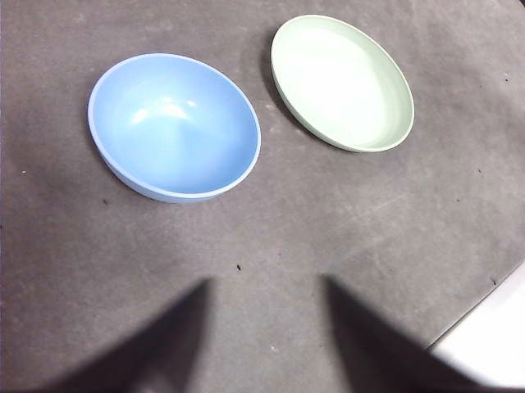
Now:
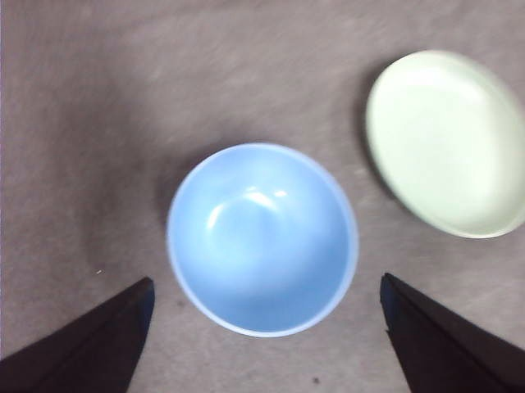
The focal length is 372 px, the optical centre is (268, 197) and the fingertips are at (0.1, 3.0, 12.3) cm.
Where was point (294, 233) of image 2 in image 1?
[208, 140]
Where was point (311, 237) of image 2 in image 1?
[223, 143]
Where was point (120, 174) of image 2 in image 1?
[45, 94]
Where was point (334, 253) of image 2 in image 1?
[242, 149]
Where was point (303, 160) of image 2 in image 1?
[212, 69]
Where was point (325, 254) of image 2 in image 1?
[236, 152]
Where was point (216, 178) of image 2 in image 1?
[133, 83]
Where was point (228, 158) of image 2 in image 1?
[143, 64]
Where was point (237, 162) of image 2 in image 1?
[152, 70]
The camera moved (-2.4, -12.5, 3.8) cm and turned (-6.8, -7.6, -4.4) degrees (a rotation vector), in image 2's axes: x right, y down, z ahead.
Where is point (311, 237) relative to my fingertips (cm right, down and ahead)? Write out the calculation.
Match in image 1: (223, 143)
Lens distortion: small
With the camera's turn undone = (223, 143) rotated by (6.8, 7.6, 4.4) degrees = (278, 96)
Parallax in y = 96 - 237 = -141 px
Pixels from centre = 96 - 197 = -101 px
Depth = (focal length × move down - pixels from centre × move ahead) / parallax = (372 × (-12.5) - (-101) × 3.8) / (-141) = (-4650 - (-383.8)) / (-141) = -4266.2 / (-141) = 30.3 cm
Right of the camera = (x - centre x) × depth / focal length = (311 - 268) × 30.3 / 372 = 3.5 cm
Down from the camera = (y - centre y) × depth / focal length = (237 - 197) × 30.3 / 372 = 3.3 cm
From the fingertips = (right, down, depth) - fingertips = (3.5, 3.3, 30.3) - (0.1, 3.0, 12.3) = (3.4, 0.3, 18.0) cm
Is that point where the fingertips would close? no
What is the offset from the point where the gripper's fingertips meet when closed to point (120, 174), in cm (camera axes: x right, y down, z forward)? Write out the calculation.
Match in image 1: (45, 94)
Lens distortion: small
With the camera's turn undone = (45, 94) rotated by (6.8, 7.6, 4.4) degrees = (110, 38)
Parallax in y = 38 - 174 = -136 px
Pixels from centre = 38 - 197 = -159 px
Depth = (focal length × move down - pixels from centre × move ahead) / parallax = (372 × (-12.5) - (-159) × 3.8) / (-136) = (-4650 - (-604.2)) / (-136) = -4045.8 / (-136) = 29.7 cm
Right of the camera = (x - centre x) × depth / focal length = (120 - 268) × 29.7 / 372 = -11.8 cm
Down from the camera = (y - centre y) × depth / focal length = (174 - 197) × 29.7 / 372 = -1.8 cm
From the fingertips = (right, down, depth) - fingertips = (-11.8, -1.8, 29.7) - (0.1, 3.0, 12.3) = (-11.9, -4.8, 17.4) cm
Is that point where the fingertips would close? no
